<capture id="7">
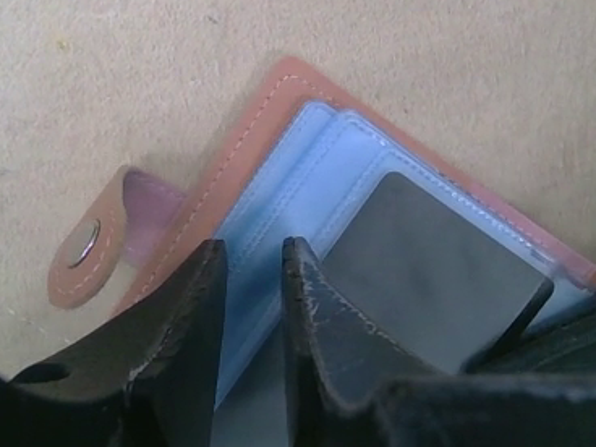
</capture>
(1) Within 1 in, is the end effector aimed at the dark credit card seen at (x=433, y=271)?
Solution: no
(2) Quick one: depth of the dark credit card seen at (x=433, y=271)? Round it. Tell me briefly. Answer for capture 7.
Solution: 6 in.
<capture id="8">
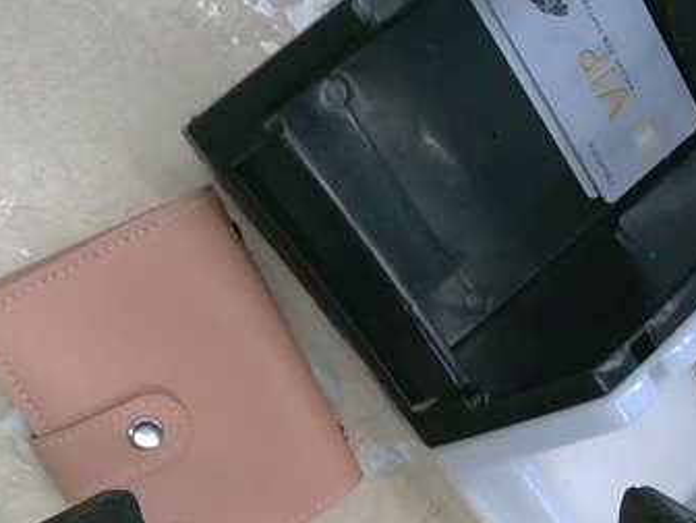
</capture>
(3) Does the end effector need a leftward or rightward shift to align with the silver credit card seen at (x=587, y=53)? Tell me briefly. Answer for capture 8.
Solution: right
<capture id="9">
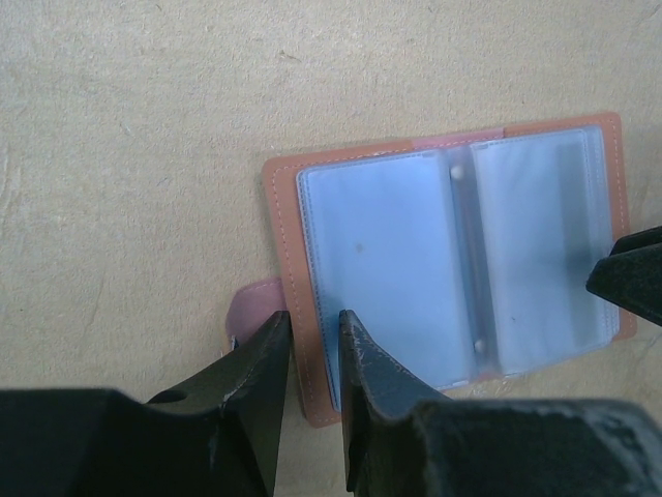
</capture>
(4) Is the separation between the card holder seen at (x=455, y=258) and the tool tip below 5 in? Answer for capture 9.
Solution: yes
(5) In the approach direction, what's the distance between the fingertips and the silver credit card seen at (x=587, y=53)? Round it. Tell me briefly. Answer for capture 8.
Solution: Roughly 8 in ahead of the tips.
